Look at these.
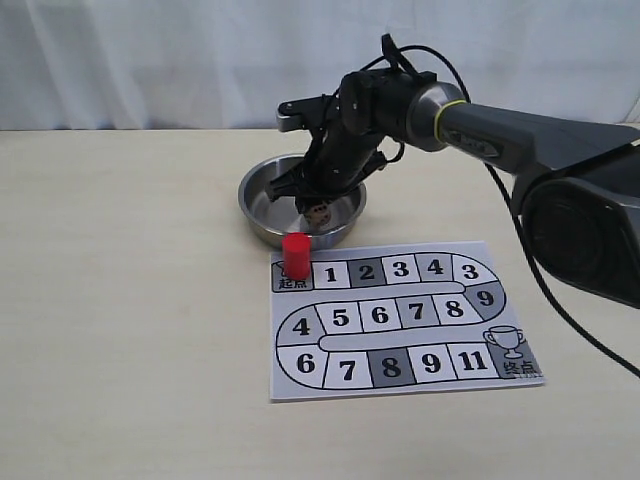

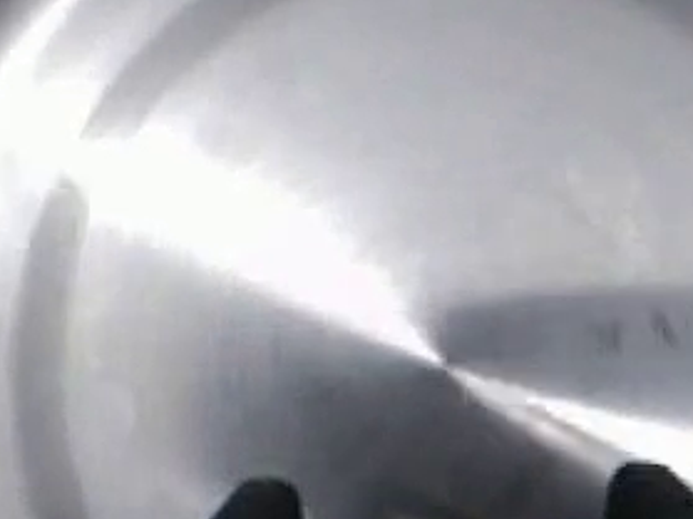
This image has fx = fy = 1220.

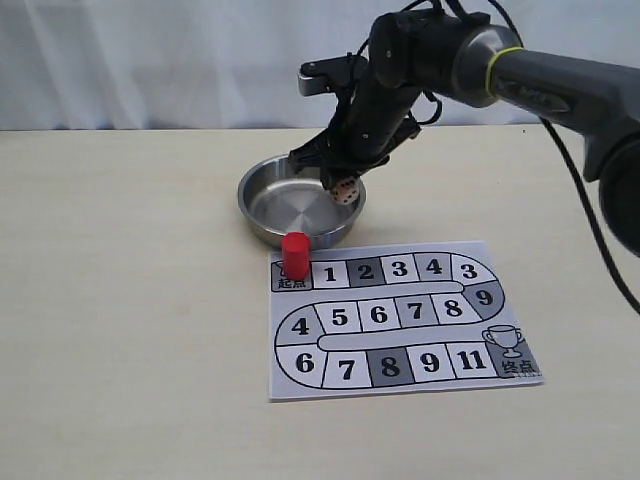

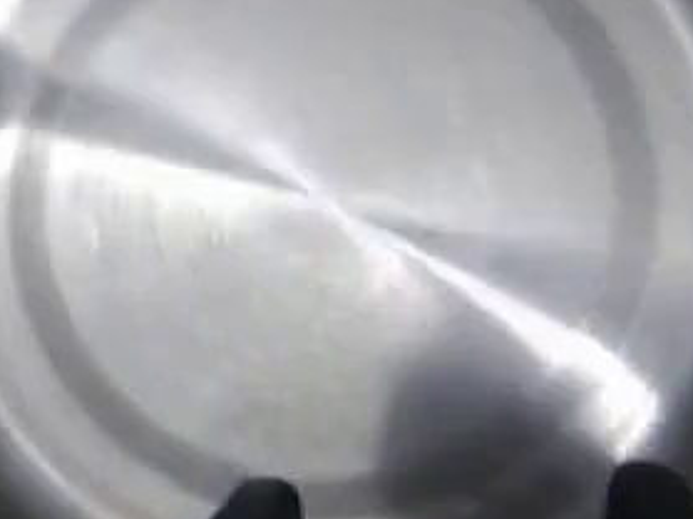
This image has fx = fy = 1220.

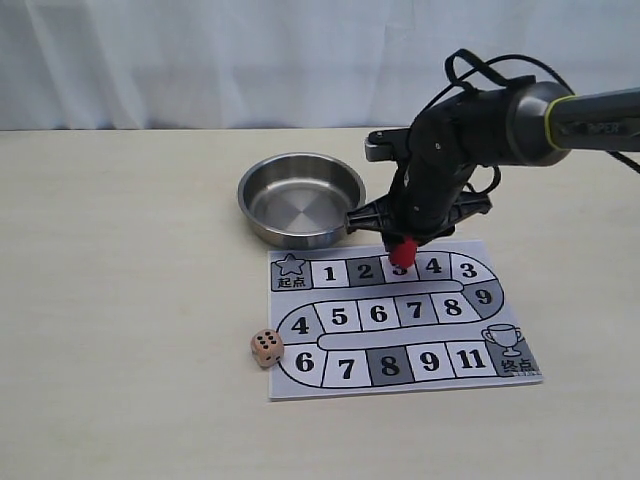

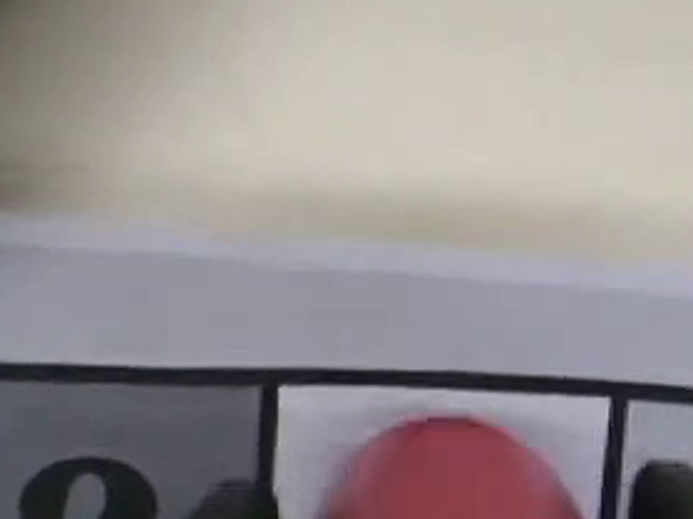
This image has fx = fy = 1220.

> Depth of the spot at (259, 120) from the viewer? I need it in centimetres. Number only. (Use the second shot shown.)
16.3
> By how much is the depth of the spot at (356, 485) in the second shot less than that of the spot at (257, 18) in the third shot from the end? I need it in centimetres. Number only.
6.6
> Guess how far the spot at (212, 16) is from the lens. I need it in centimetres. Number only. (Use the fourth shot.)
22.4
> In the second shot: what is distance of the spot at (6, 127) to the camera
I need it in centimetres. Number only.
16.4
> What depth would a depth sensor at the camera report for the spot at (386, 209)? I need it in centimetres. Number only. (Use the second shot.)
16.0
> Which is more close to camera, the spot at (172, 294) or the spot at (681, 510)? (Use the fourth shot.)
spot at (681, 510)
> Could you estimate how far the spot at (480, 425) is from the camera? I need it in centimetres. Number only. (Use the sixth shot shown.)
15.7
